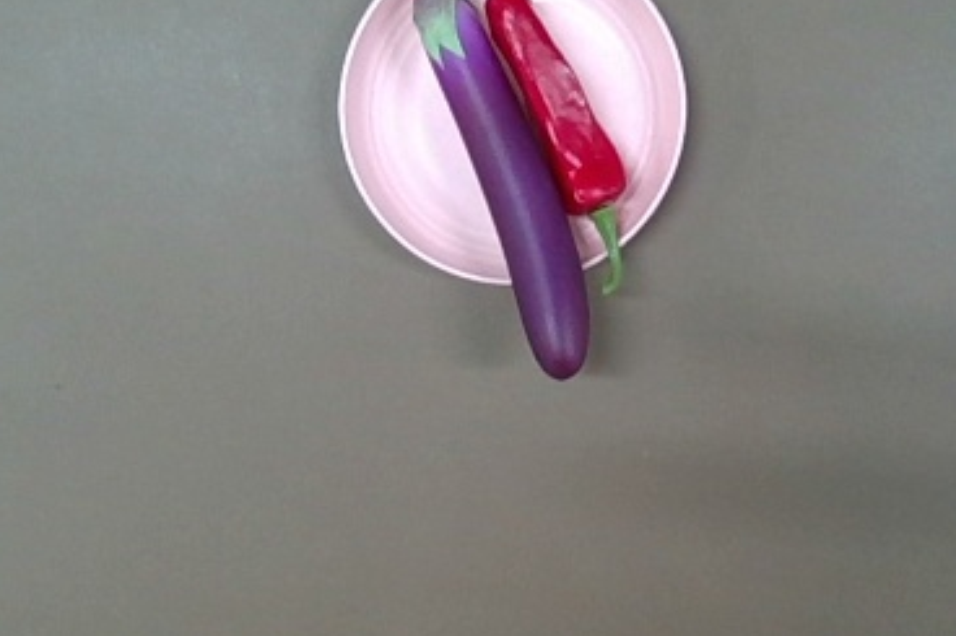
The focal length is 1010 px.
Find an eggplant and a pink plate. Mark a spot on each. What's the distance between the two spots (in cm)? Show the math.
Eggplant: pixel (507, 157), depth ≈ 54.4 cm
Pink plate: pixel (403, 146), depth ≈ 59.7 cm
Gap across the image ≈ 6.5 cm
Depth gap = 59.7 - 54.4 = 5.3 cm
Total distance = sqrt(gap across the image^2 + depth gap^2) = sqrt(6.5^2 + 5.3^2) = 8.4 cm
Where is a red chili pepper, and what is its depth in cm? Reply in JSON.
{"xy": [580, 157], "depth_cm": 55.3}
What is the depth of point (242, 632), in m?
0.65
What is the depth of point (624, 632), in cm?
64.9
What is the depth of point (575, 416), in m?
0.63
